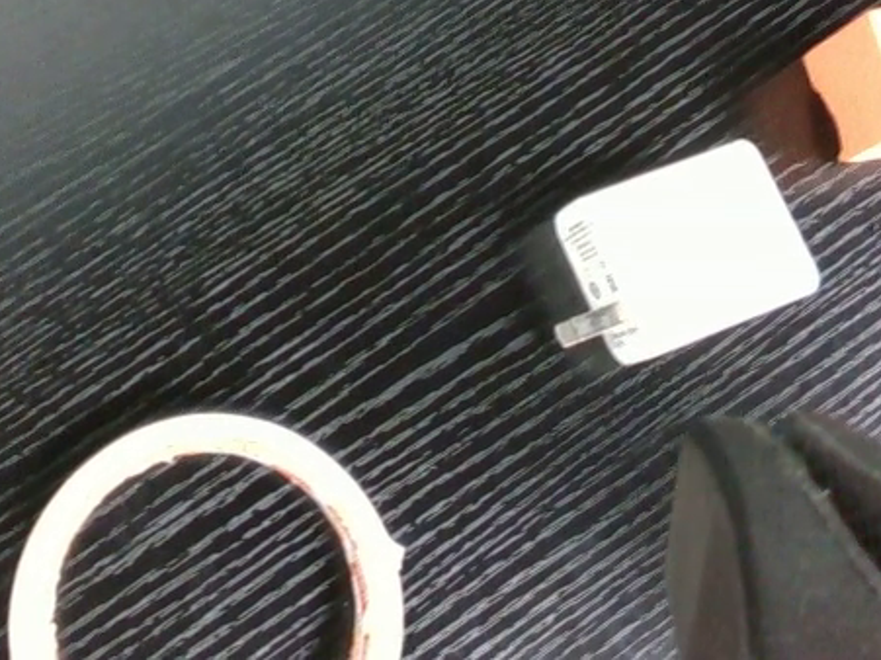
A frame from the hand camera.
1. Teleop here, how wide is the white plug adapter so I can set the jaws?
1.8 in
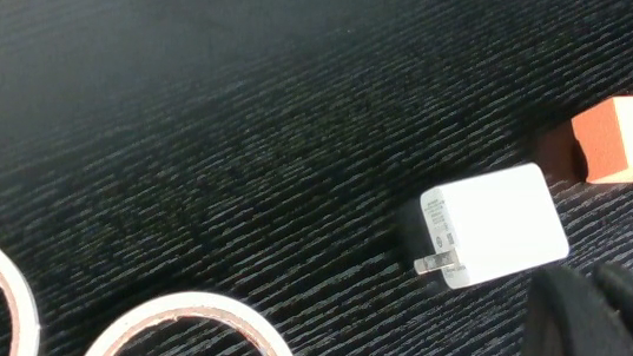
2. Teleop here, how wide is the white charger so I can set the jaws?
1.8 in
